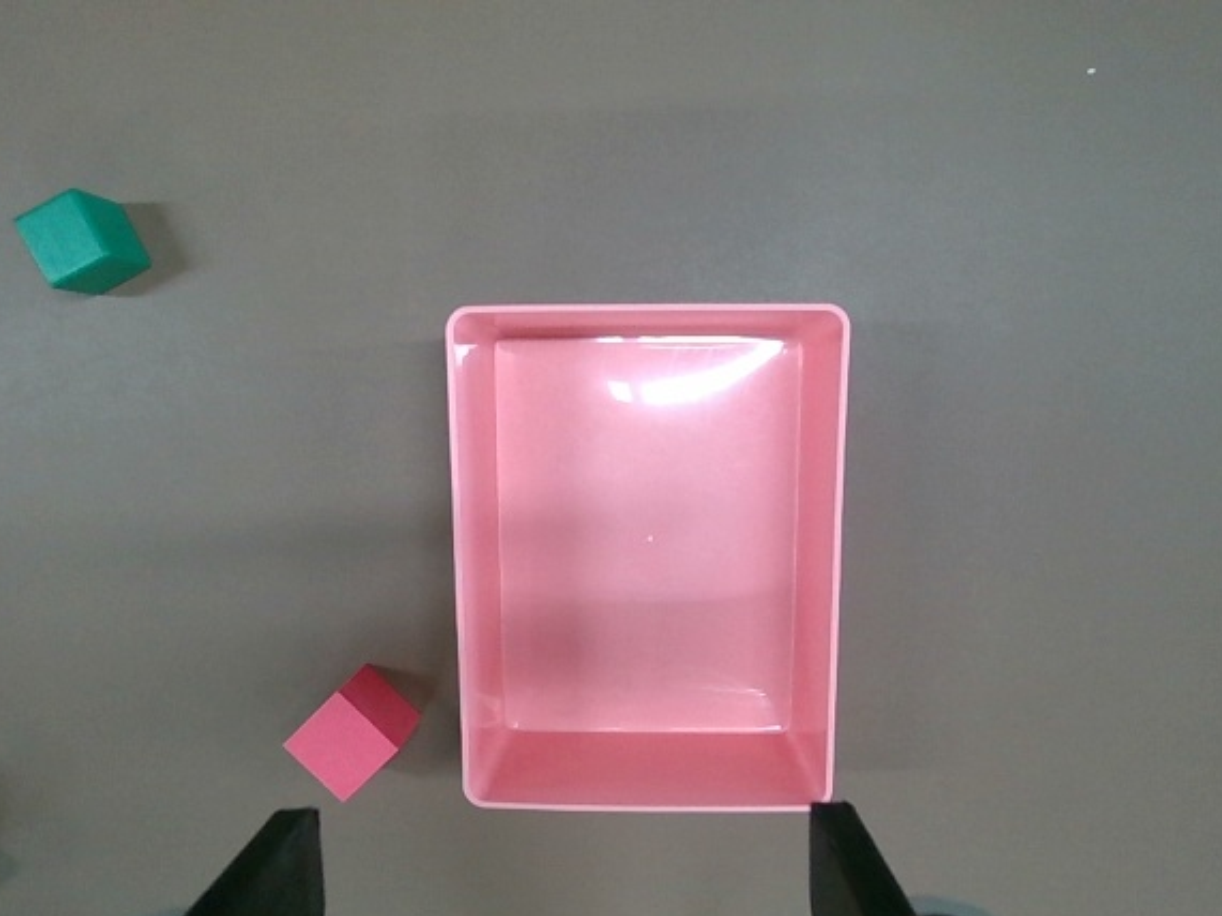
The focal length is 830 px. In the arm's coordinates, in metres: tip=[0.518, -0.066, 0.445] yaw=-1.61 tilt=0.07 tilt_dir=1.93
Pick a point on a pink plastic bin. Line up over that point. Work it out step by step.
Pink plastic bin: at (647, 454)
Where the gripper would land: (637, 512)
Gap right in the image ≈ 0.007 m
Gap up in the image ≈ 0.041 m
Image right, in the arm's axes = (cos(yaw), sin(yaw)) = (cos(-1.61), sin(-1.61)) = (-0.039, -0.999)
Image up, in the arm's axes = (-sin(yaw), cos(yaw)) = (0.999, -0.039)
Move = gap right · image right + gap up · image up = 0.007 · (-0.039, -0.999) + 0.041 · (0.999, -0.039) = (0.041, -0.009) m
Target = tip + move = (0.518, -0.066) + (0.041, -0.009) = (0.559, -0.075) m
Distance to move = √(0.041² + (-0.009)²) = 0.042 m
Already lined up (within 0.02 m)? 0.042 ≥ 0.02, so no
